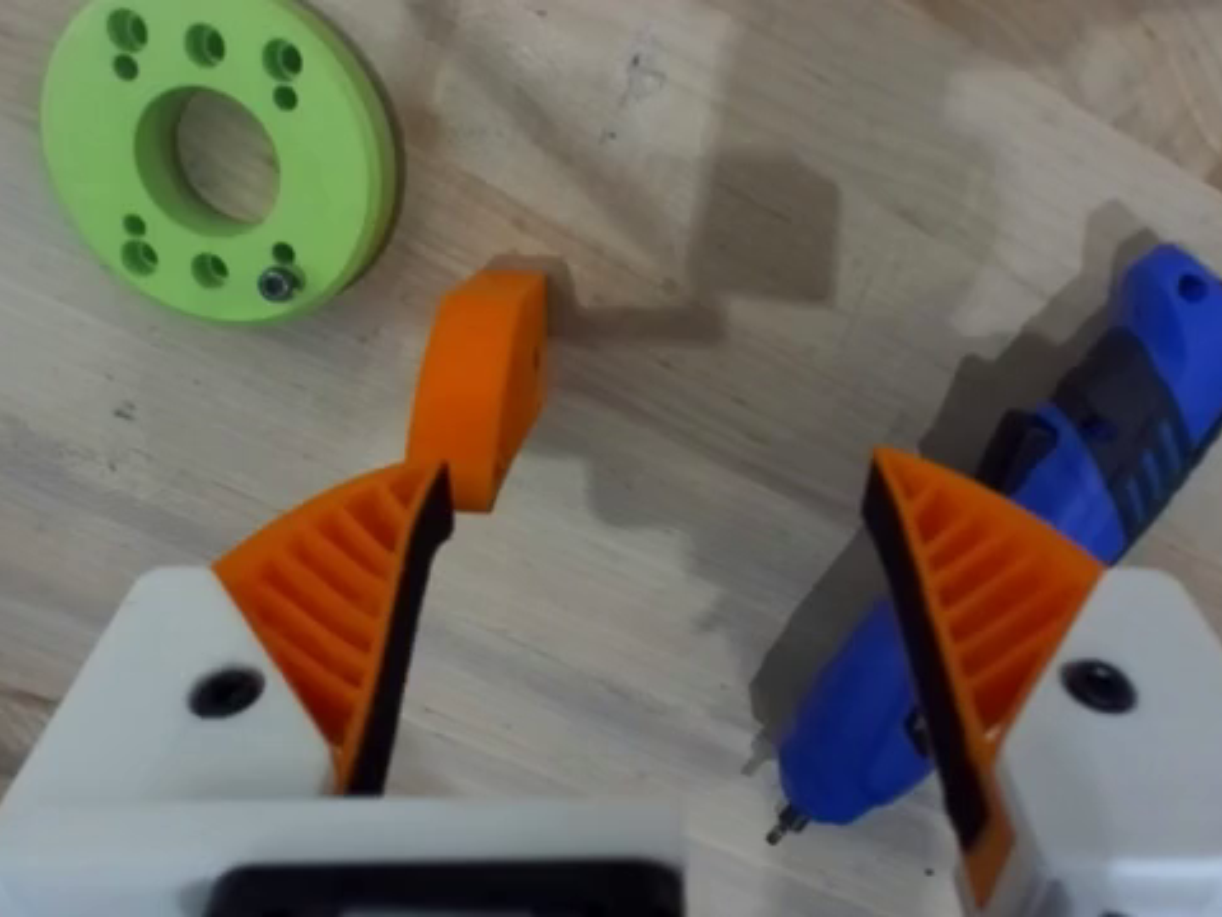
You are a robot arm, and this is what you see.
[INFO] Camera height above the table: 0.265 metres
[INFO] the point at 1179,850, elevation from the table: 0.216 metres
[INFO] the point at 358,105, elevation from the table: 0.018 metres
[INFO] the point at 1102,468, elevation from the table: 0.038 metres
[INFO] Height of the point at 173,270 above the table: 0.021 metres
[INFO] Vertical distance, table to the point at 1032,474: 0.033 metres
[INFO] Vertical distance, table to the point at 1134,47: 0.000 metres
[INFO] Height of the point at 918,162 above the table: 0.000 metres
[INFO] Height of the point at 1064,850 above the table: 0.216 metres
